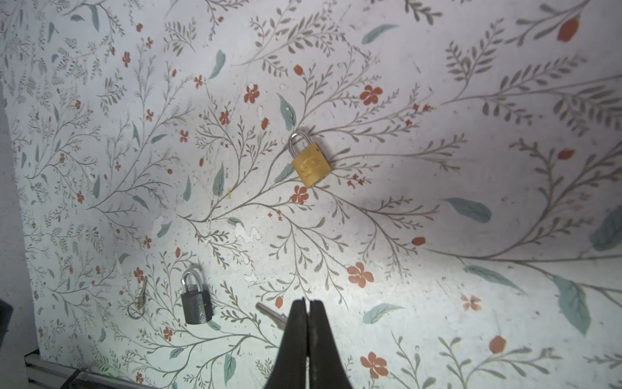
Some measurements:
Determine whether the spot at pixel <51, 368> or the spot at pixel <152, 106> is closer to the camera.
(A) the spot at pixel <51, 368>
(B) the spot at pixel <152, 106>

(B) the spot at pixel <152, 106>

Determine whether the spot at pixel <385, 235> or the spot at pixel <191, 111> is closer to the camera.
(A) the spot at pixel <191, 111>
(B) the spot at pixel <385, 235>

(B) the spot at pixel <385, 235>

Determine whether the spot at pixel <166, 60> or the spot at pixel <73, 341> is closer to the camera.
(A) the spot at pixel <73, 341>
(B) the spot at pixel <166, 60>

(B) the spot at pixel <166, 60>

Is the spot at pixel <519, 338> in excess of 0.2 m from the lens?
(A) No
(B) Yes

(A) No

